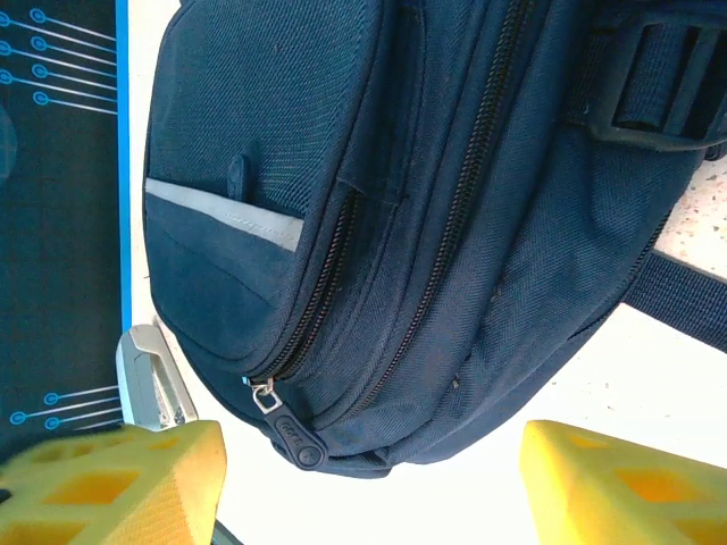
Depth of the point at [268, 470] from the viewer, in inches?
15.6 in
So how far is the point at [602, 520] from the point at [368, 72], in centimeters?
11.2 cm
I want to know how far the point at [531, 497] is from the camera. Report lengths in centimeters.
8.9 cm
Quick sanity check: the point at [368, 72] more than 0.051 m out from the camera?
yes
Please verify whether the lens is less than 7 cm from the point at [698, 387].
no
